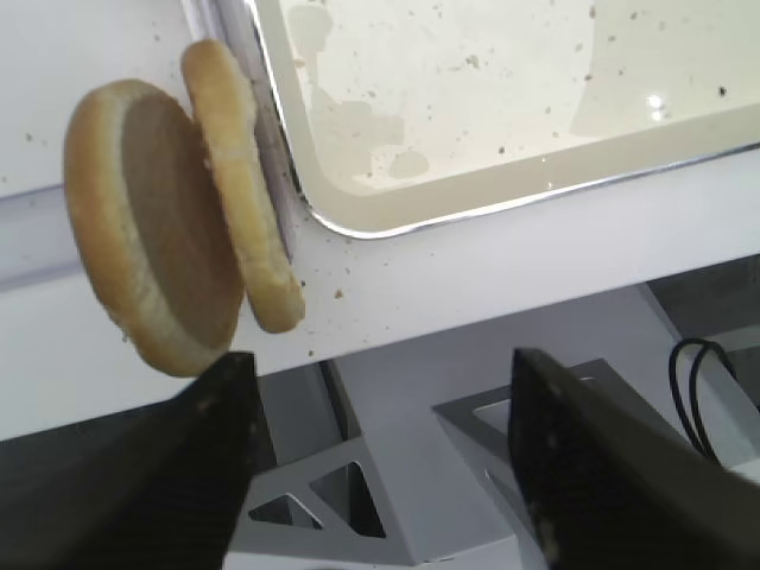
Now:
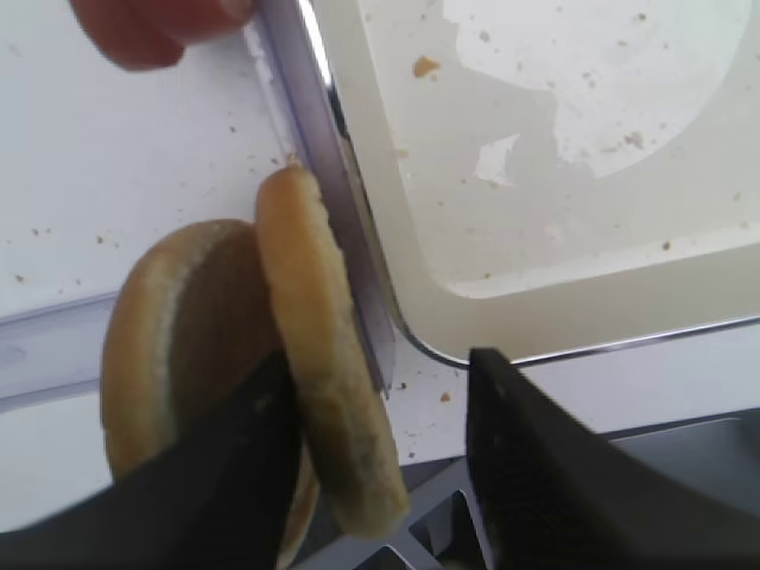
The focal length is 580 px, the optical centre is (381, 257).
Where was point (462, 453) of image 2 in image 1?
[354, 348]
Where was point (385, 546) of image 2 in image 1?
[284, 495]
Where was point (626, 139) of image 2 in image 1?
[467, 60]
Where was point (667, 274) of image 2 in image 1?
[504, 171]
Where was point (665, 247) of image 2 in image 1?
[501, 151]
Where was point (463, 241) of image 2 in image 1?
[350, 143]
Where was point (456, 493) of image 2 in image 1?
[351, 465]
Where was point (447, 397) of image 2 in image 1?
[340, 293]
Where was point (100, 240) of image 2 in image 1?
[29, 137]
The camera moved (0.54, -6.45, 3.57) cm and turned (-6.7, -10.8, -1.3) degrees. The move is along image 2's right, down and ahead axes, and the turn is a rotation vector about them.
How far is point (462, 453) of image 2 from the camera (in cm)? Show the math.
Same point in image 1: (354, 348)
Lens distortion: small
With the camera's turn undone = (354, 348) rotated by (6.7, 10.8, 1.3) degrees = (462, 280)
Shift in y = 280 − 453 = -173 px
Pixels from centre = 280 − 257 = 23 px
Depth = (focal length × move down − pixels from centre × move ahead) ÷ shift = (580 × (-6.45) − 23 × 3.57) ÷ (-173) = (-3741 − 82.11) ÷ (-173) = -3823.11 ÷ (-173) = 22.1 cm
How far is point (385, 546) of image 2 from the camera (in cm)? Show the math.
Same point in image 1: (284, 495)
Lens distortion: small
With the camera's turn undone = (284, 495) rotated by (6.7, 10.8, 1.3) degrees = (392, 415)
Shift in y = 415 − 546 = -131 px
Pixels from centre = 415 − 257 = 158 px
Depth = (focal length × move down − pixels from centre × move ahead) ÷ shift = (580 × (-6.45) − 158 × 3.57) ÷ (-131) = (-3741 − 564.06) ÷ (-131) = -4305.06 ÷ (-131) = 32.9 cm
